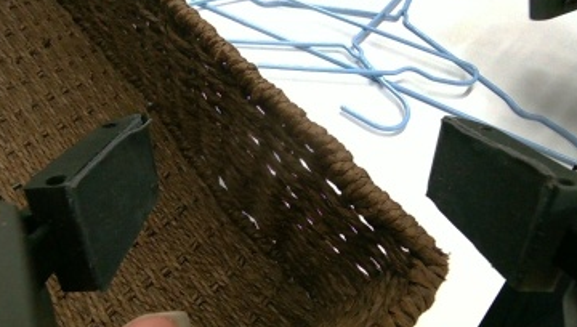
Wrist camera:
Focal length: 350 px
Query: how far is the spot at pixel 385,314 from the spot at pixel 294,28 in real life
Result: 29.5 cm
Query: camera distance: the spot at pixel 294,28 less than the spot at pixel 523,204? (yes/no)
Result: No
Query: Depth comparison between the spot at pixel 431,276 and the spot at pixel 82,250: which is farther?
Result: The spot at pixel 431,276
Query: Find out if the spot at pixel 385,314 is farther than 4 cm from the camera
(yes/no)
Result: Yes
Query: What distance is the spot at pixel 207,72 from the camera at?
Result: 15.2 cm
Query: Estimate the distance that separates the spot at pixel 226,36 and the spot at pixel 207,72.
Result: 17.9 cm
